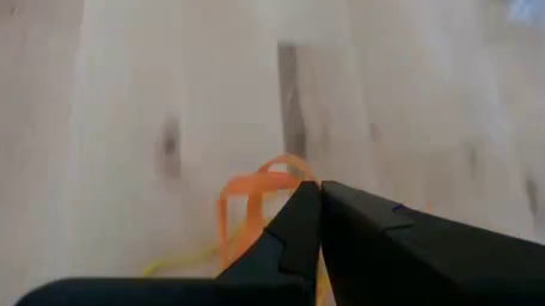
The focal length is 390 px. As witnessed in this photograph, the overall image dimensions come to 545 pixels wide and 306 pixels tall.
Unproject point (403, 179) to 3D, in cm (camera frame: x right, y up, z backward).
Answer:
(6.3, -1.3, -18.5)

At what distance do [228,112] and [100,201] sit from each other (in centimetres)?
6.4

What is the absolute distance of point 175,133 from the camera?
16.6cm

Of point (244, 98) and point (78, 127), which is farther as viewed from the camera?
point (244, 98)

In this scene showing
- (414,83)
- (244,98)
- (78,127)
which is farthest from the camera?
(414,83)

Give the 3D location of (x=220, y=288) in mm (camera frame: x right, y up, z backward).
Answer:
(-5, -13, -38)

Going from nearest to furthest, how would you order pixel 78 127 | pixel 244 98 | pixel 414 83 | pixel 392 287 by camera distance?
pixel 392 287 → pixel 78 127 → pixel 244 98 → pixel 414 83

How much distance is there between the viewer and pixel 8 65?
15.8cm

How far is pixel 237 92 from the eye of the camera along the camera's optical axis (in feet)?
0.58

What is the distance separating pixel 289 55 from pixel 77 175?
0.11 meters

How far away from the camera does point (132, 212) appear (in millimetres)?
153

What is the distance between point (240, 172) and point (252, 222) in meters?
0.02

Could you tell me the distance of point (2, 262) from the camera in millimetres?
139

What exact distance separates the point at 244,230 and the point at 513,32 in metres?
0.20

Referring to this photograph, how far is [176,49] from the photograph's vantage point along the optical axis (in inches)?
6.96

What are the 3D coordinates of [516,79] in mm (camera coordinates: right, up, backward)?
(144, 43, -221)

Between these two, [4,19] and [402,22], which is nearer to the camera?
[4,19]

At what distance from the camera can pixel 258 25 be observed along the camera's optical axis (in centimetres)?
19.0

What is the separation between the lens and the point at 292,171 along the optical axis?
0.17 meters

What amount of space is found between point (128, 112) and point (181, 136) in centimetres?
2.4

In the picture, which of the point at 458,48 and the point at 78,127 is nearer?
the point at 78,127

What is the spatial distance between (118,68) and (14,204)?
0.07 meters

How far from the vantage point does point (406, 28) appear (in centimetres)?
21.2
